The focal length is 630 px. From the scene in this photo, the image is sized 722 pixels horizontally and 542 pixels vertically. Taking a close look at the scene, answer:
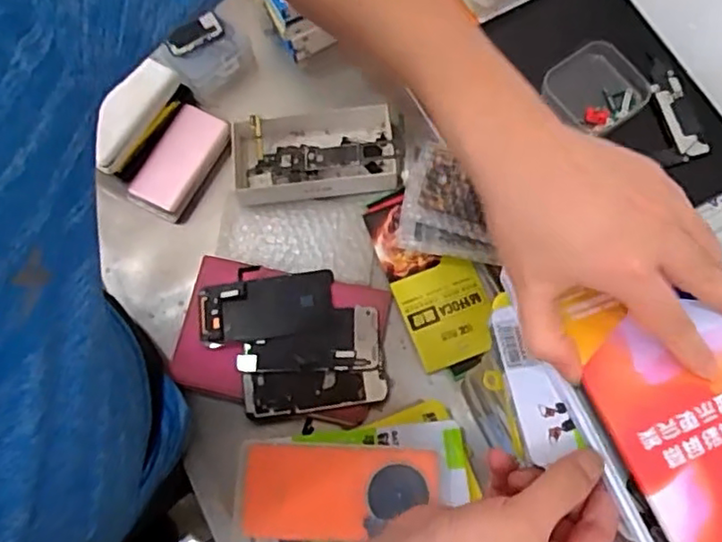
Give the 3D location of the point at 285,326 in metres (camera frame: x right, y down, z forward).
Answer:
(-0.078, 0.058, 0.656)

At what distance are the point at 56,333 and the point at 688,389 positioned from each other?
0.334 meters

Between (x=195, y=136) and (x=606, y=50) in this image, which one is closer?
(x=606, y=50)

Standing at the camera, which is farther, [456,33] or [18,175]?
[456,33]

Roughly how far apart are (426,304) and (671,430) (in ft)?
1.207

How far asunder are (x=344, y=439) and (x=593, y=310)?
0.948 feet

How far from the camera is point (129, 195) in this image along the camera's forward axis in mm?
731

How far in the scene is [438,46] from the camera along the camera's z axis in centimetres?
34.5

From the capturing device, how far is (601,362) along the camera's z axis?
0.333 m

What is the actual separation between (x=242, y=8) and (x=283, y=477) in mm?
559

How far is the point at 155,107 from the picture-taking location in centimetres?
72.9

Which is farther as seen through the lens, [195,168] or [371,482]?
[195,168]

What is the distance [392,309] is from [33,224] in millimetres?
436

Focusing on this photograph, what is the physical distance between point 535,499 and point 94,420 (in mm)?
265

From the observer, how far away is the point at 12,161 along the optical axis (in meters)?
0.271

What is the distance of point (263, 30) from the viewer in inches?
31.53

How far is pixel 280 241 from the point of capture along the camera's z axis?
70.7cm

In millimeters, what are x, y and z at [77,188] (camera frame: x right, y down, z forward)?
(-144, -42, 322)

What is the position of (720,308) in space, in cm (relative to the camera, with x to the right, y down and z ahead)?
(19.8, 2.0, 34.8)

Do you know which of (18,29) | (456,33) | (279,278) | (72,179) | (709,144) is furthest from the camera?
(279,278)

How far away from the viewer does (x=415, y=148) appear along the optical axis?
0.717 meters

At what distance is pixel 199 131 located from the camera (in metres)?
0.735

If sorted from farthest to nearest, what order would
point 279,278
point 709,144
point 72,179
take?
point 279,278 → point 709,144 → point 72,179
